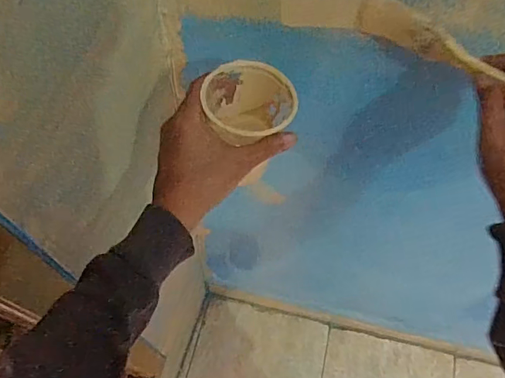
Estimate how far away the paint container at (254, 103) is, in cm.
43.4
